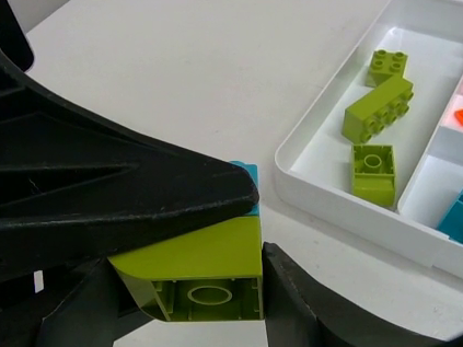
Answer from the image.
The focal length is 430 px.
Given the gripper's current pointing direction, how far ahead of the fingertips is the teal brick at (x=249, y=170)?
~1.1 cm
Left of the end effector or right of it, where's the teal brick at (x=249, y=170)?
Right
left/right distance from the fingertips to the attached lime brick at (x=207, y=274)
0.5 cm to the right
